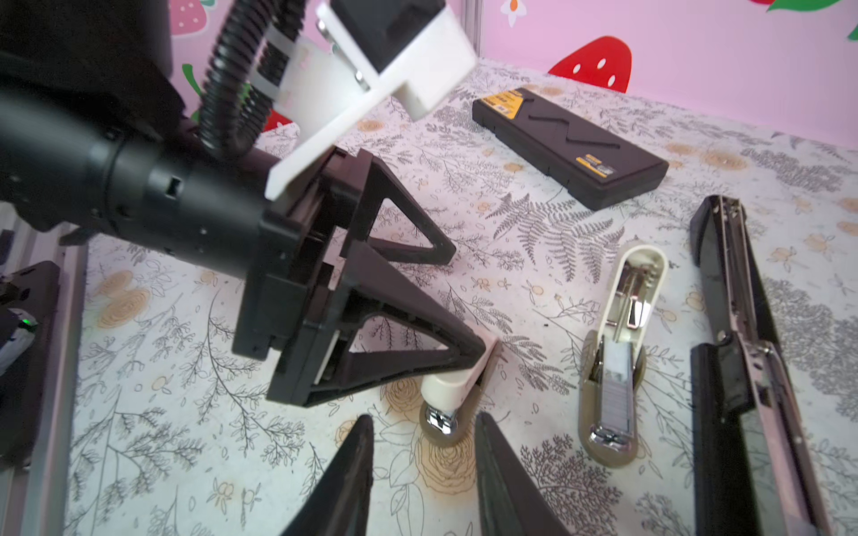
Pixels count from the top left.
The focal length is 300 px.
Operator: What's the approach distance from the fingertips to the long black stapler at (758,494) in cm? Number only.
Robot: 0.9
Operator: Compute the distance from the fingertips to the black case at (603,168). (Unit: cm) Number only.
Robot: 29.9
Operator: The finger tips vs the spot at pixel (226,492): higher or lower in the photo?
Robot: higher
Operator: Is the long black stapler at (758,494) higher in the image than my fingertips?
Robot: no
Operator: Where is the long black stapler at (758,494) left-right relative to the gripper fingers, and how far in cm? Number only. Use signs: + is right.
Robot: +14.4
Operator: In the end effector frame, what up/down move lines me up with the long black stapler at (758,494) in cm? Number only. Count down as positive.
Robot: +5.4
